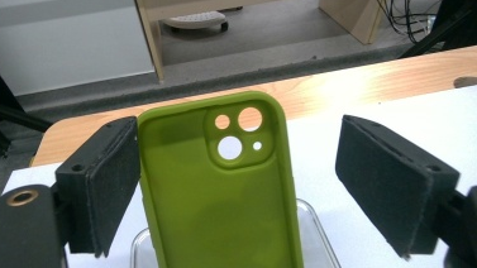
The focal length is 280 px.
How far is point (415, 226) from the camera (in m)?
0.067
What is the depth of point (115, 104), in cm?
138.3
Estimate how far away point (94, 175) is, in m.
0.066
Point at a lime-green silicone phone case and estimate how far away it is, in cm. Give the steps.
Position in the image: (220, 199)
Opposite edges: (144, 196), (292, 177)
Size in the image = √((292 - 144)² + (196 - 177)²) = 149 px
Physical size ≈ 7.6 cm
Distance = focal length × physical size / size in the image = 280 × 7.6 / 149 = 14.3 cm
